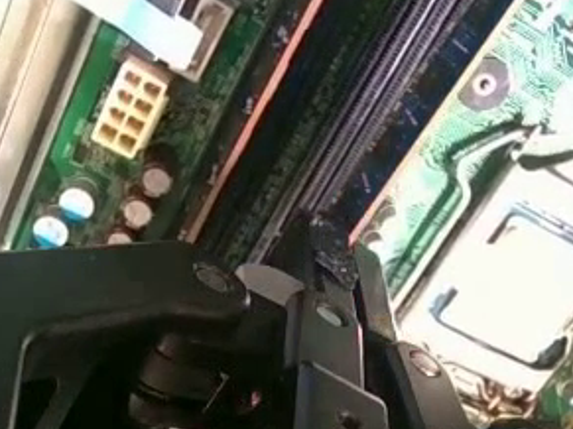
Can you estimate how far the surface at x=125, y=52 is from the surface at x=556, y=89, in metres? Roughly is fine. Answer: 0.10 m
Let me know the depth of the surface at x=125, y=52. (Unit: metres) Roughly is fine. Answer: 0.17 m
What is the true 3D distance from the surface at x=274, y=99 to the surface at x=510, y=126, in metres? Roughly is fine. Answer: 0.06 m
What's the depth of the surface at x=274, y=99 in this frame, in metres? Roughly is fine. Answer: 0.17 m
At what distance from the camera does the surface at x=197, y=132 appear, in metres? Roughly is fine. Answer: 0.18 m
